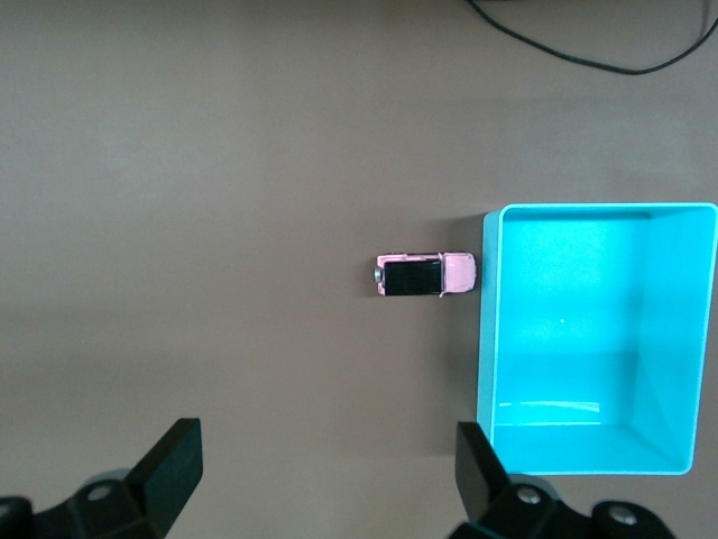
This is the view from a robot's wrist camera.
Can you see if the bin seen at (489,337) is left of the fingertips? no
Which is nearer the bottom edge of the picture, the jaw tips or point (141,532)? point (141,532)
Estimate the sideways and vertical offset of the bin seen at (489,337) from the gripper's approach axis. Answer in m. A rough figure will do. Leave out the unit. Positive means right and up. [0.17, -0.06]
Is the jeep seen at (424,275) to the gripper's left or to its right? right
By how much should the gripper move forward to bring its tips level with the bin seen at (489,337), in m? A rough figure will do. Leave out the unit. 0.35
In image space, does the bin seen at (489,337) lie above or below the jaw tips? above
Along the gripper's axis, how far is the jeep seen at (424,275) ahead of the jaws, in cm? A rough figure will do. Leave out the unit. 37
